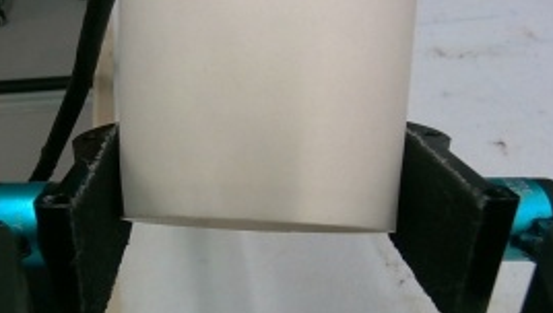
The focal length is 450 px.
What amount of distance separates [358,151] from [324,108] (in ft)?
0.037

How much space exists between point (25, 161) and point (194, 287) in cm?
117.6

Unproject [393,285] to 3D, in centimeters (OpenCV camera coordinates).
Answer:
(5.9, 6.7, 23.7)

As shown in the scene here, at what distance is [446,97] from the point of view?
1.195ft

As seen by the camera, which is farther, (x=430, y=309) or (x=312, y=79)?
(x=430, y=309)

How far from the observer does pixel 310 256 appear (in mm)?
246

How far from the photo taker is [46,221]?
0.070 metres

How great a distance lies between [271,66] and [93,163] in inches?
1.48

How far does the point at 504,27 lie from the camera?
17.93 inches

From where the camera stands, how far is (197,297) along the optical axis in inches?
8.71

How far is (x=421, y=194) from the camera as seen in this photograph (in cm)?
9.4

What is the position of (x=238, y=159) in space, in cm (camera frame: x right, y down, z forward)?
(-0.7, 0.1, 8.0)

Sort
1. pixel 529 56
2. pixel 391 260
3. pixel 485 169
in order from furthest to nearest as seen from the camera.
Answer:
pixel 529 56 > pixel 485 169 > pixel 391 260

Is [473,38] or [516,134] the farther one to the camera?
[473,38]

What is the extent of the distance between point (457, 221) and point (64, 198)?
0.068 m

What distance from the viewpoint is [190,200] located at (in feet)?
0.268

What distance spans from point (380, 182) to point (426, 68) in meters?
0.330

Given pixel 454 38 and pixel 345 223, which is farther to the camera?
pixel 454 38

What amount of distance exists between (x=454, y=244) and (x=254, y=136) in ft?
0.134

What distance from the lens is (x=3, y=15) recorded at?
178.8cm

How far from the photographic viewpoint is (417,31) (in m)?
0.443

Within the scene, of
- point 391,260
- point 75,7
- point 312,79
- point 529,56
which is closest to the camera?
point 312,79

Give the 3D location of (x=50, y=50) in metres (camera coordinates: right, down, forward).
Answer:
(-0.863, -0.408, 1.639)
